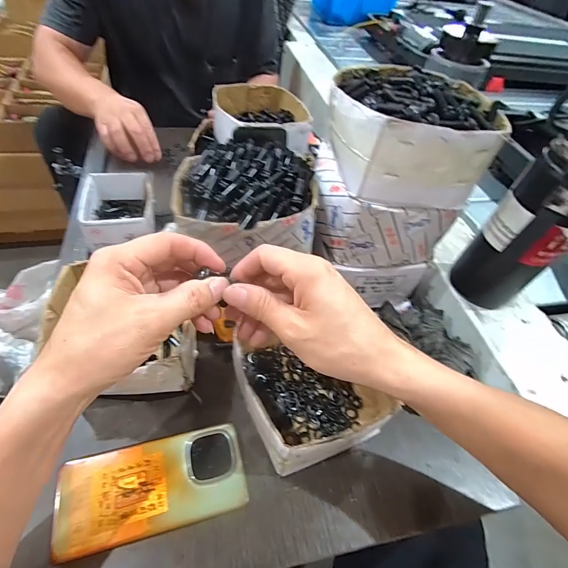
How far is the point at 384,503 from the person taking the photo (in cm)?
31.9

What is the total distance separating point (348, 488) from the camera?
0.322 m

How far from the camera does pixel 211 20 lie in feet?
2.625

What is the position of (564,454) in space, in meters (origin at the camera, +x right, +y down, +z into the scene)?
(0.173, 0.106, 0.214)

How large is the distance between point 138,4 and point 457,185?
840 mm

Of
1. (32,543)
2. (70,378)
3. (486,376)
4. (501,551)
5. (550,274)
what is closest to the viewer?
(70,378)

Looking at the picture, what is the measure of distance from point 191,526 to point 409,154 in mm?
377

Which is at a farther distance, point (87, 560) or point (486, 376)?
point (486, 376)

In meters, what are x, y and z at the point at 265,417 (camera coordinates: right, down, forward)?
(-0.016, 0.114, 0.280)

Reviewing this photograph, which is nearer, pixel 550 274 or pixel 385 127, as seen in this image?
pixel 385 127

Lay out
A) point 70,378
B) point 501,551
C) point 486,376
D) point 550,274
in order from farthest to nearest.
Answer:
point 501,551 > point 550,274 > point 486,376 > point 70,378

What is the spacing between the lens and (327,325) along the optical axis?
0.717 ft

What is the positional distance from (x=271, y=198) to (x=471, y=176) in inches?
7.57

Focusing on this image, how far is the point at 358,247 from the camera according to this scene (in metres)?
0.374

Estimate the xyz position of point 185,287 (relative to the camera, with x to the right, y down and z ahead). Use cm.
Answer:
(-6.8, 0.3, 22.4)

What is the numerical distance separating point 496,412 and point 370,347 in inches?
3.50

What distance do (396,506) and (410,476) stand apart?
32 mm

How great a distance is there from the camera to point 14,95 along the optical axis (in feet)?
3.376

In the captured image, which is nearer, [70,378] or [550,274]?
[70,378]

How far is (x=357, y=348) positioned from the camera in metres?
0.216

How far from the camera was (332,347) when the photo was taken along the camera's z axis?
0.715 feet

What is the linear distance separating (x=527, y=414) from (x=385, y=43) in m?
1.103

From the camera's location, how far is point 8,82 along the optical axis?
3.458 feet
